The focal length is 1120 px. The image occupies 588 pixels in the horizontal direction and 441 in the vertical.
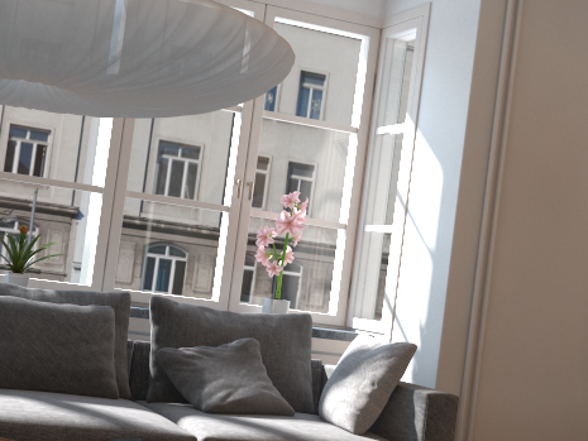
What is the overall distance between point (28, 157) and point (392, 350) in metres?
55.1

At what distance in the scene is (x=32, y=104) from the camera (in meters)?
3.33

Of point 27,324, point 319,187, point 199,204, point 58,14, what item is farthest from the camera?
point 319,187

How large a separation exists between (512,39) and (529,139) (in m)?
0.48

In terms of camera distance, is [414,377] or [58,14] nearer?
[58,14]

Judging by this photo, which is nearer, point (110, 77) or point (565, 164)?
point (110, 77)

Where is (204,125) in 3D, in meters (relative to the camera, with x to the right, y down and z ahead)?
(-4.52, -4.76, 56.02)

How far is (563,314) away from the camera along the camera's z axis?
5.56 m

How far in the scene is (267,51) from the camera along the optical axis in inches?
113

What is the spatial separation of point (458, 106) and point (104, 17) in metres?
3.15

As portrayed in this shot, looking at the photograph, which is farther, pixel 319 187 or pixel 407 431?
pixel 319 187

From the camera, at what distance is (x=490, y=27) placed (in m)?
5.39

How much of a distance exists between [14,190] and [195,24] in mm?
56926

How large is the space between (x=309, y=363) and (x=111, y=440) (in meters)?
2.08

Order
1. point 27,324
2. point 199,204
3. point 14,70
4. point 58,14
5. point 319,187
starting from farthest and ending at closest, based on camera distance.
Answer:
point 319,187 > point 199,204 > point 27,324 > point 14,70 > point 58,14

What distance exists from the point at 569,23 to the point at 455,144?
2.77 feet

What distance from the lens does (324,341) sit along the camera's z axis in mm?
5727

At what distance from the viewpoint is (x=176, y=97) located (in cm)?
299

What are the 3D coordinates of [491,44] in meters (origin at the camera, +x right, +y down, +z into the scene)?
(0.92, -0.83, 5.39)

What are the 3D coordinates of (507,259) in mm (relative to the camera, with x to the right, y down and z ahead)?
(1008, 187, 5424)

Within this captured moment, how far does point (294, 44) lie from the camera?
5638cm

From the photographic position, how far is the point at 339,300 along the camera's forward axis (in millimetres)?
6113

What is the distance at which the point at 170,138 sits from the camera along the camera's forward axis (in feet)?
184
